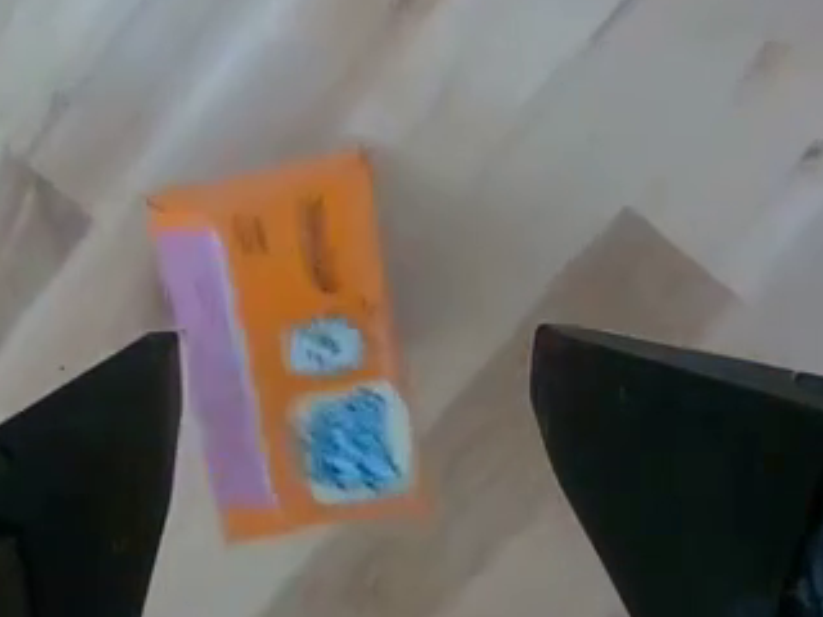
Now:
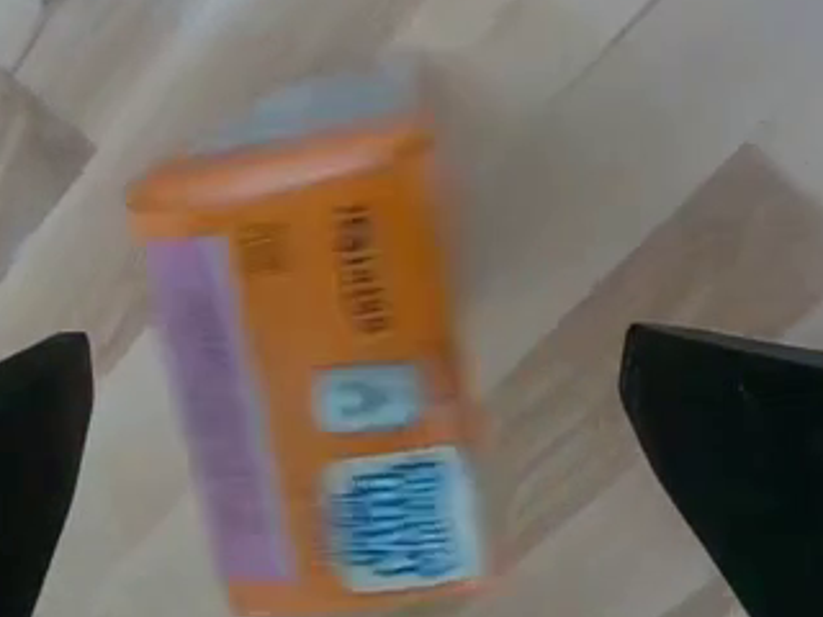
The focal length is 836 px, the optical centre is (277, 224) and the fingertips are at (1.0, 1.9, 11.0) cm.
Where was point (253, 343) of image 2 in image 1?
[241, 308]
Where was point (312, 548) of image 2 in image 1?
[286, 469]
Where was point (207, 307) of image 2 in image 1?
[207, 282]
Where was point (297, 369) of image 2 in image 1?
[273, 326]
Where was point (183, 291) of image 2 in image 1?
[189, 272]
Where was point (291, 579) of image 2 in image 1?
[271, 499]
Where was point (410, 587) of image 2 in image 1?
[361, 498]
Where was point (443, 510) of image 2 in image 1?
[384, 434]
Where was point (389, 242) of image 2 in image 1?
[338, 230]
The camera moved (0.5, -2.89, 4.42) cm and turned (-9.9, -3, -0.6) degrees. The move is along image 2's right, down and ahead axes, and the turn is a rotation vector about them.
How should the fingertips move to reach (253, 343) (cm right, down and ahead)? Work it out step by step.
In image 1: (241, 308)
Lens distortion: small
With the camera's turn undone = (241, 308) rotated by (9.9, 3, 0.6) degrees = (285, 163)
Parallax in y = 163 - 343 = -180 px
Pixels from centre = 163 - 224 = -61 px
Depth = (focal length * move down - pixels from centre * move ahead) / parallax = (836 * (-2.89) - (-61) * 4.42) / (-180) = (-2416.04 - (-269.62)) / (-180) = -2146.42 / (-180) = 11.9 cm
Right of the camera = (x - centre x) * depth / focal length = (253 - 277) * 11.9 / 836 = -0.3 cm
Down from the camera = (y - centre y) * depth / focal length = (343 - 224) * 11.9 / 836 = 1.7 cm
Offset = (right, down, depth) - fingertips = (-0.3, 1.7, 11.9) - (1.0, 1.9, 11.0) = (-1.3, -0.2, 0.9) cm
Would closing now pinch that exact spot? maybe
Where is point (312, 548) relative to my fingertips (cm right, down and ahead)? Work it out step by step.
In image 1: (286, 469)
Lens distortion: small
With the camera's turn undone = (286, 469) rotated by (9.9, 3, 0.6) degrees = (327, 319)
Parallax in y = 319 - 548 = -229 px
Pixels from centre = 319 - 224 = 95 px
Depth = (focal length * move down - pixels from centre * move ahead) / parallax = (836 * (-2.89) - 95 * 4.42) / (-229) = (-2416.04 - 419.9) / (-229) = -2835.94 / (-229) = 12.4 cm
Right of the camera = (x - centre x) * depth / focal length = (312 - 277) * 12.4 / 836 = 0.5 cm
Down from the camera = (y - centre y) * depth / focal length = (548 - 224) * 12.4 / 836 = 4.8 cm
Offset = (right, down, depth) - fingertips = (0.5, 4.8, 12.4) - (1.0, 1.9, 11.0) = (-0.5, 2.9, 1.4) cm
Would closing now pinch that exact spot? no
